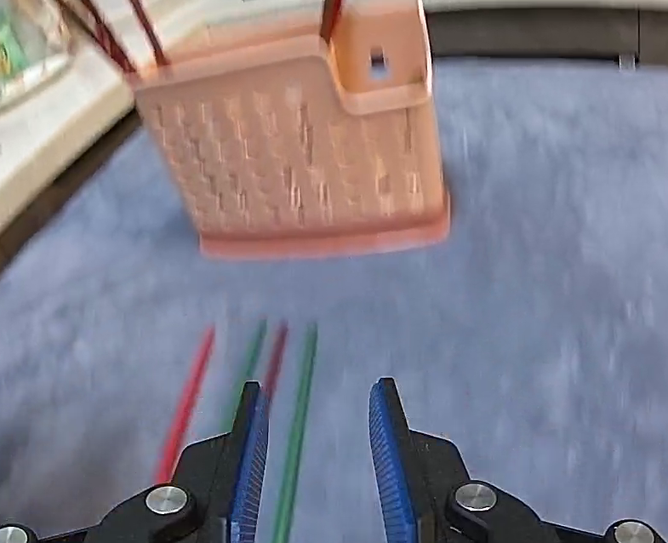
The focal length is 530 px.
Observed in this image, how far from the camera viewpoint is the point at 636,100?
423 mm

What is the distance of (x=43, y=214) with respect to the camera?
55.4 cm

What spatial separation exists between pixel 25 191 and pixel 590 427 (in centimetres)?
57.4

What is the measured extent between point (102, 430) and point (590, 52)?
747 millimetres

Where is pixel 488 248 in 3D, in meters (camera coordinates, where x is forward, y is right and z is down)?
(0.329, 0.099, -0.014)

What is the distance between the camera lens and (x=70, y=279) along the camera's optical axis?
1.346 feet

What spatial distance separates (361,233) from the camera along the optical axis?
0.349 metres

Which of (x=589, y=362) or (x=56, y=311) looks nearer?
(x=589, y=362)

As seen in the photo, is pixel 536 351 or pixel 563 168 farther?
pixel 563 168

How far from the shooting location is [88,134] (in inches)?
23.40

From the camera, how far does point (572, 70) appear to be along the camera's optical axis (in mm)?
492

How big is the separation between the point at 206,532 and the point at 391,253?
0.935 feet

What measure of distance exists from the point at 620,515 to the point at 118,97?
69.6 cm

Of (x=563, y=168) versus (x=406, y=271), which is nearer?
(x=406, y=271)

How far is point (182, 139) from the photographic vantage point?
1.050 feet

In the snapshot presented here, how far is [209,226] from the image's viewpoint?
0.373 meters

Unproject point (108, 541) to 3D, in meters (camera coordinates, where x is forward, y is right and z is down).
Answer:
(0.065, -0.033, 0.040)
